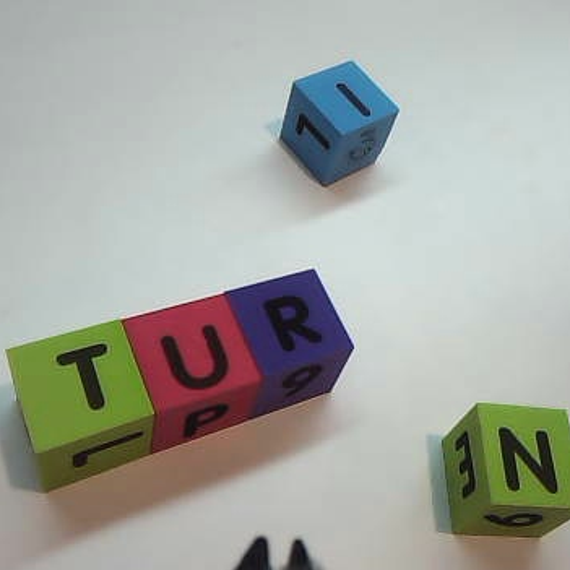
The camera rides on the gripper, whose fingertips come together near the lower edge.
### How far does the arm still need to advance before the fingertips are even with the blue block at pixel (340, 117) in centimetres?
38.6 centimetres

### Is the robot's tool lined up with the blue block at pixel (340, 117), allowing 4 centimetres of error? Yes or no?
no

